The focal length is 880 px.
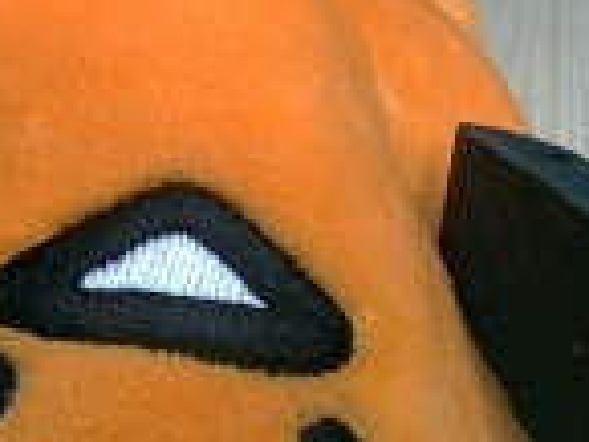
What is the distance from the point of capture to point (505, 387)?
86 mm

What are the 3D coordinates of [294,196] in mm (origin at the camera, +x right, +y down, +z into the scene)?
(0, -2, 81)

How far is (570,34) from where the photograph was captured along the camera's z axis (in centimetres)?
27.1

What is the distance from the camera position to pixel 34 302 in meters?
0.076

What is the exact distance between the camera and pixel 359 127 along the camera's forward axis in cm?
8.8

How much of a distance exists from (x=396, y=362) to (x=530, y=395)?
0.038 ft

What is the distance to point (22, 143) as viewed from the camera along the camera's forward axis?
0.078m

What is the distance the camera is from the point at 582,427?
0.079 metres

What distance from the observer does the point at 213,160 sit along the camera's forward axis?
80 millimetres

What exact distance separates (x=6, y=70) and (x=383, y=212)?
37 millimetres

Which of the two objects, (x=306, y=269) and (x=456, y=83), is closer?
(x=306, y=269)

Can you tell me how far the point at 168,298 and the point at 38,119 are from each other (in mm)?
20

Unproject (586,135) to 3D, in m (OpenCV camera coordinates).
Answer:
(0.070, -0.022, 0.243)

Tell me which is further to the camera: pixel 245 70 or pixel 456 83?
pixel 456 83

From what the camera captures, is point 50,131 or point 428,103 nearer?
point 50,131

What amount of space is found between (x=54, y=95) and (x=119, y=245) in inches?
0.60

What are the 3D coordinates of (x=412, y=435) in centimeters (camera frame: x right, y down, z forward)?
(0.9, 1.8, 8.0)

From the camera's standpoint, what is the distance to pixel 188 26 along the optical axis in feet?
0.273

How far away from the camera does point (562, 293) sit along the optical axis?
8.0cm

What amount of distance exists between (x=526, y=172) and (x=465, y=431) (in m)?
0.023
